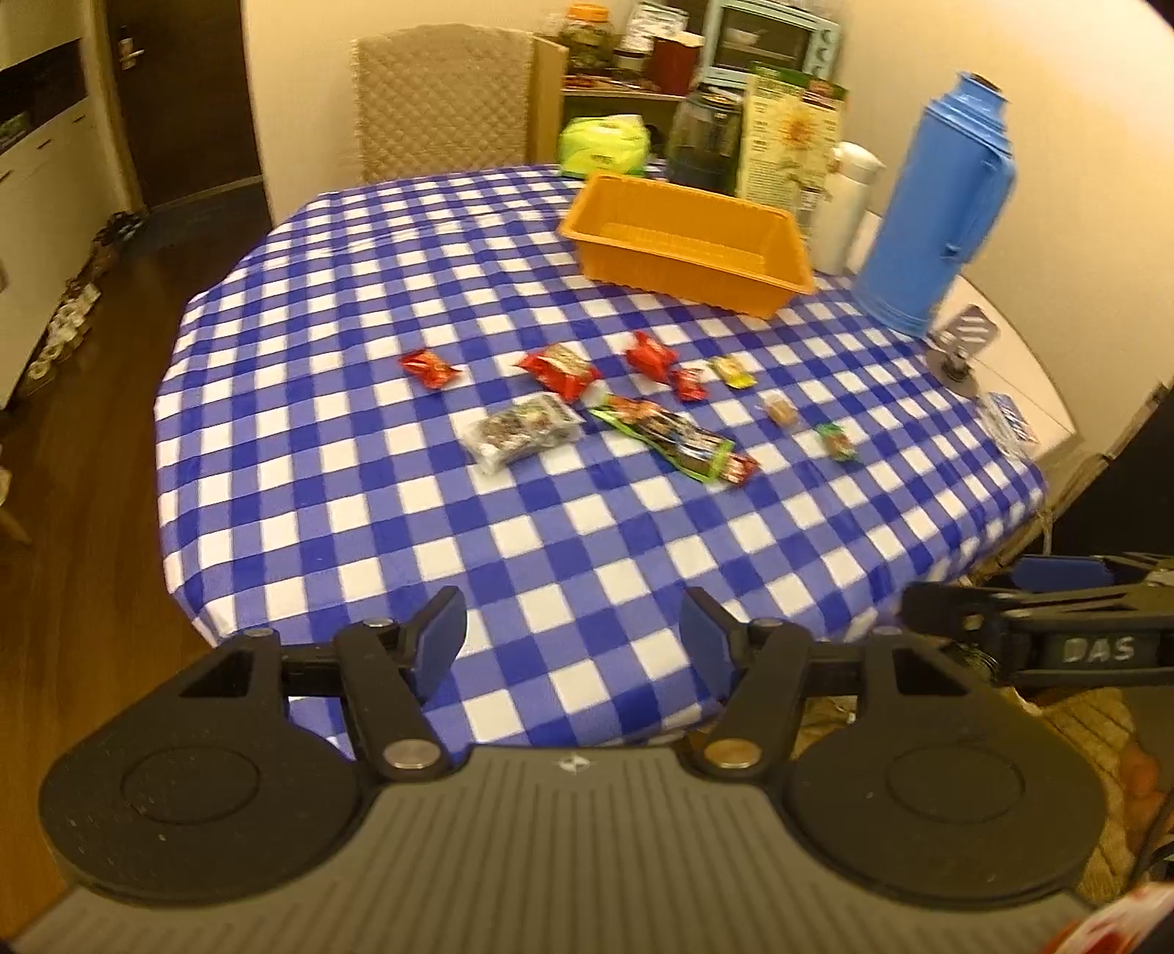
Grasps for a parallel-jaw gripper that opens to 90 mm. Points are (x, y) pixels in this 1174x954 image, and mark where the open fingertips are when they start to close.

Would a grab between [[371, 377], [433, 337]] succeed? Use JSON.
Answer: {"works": false, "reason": "slips"}

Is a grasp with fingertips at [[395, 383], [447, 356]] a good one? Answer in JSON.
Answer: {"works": true}

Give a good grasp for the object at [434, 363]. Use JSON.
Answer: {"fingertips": [[387, 386], [458, 355]]}

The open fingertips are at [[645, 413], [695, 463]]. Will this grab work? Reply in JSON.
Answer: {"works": false, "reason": "finger_hits_object"}

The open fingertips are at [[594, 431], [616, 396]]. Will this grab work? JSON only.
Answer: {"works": false, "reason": "off_balance"}

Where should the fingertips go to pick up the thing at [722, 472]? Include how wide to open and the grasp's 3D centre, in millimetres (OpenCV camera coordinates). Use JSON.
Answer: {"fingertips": [[634, 456], [672, 406]], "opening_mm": 69, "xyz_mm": [65, -27, 437]}

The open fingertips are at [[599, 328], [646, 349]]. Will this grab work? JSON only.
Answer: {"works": false, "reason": "finger_hits_object"}

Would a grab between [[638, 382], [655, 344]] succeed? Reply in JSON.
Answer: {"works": true}

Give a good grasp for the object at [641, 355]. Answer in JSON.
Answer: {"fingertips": [[620, 357], [671, 376]]}

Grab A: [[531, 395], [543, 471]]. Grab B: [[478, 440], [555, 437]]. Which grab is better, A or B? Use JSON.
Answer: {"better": "A", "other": "too_narrow"}

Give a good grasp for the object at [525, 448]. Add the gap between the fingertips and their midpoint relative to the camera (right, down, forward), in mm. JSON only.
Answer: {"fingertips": [[500, 406], [598, 446]], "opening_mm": 87, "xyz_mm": [-20, -30, 431]}

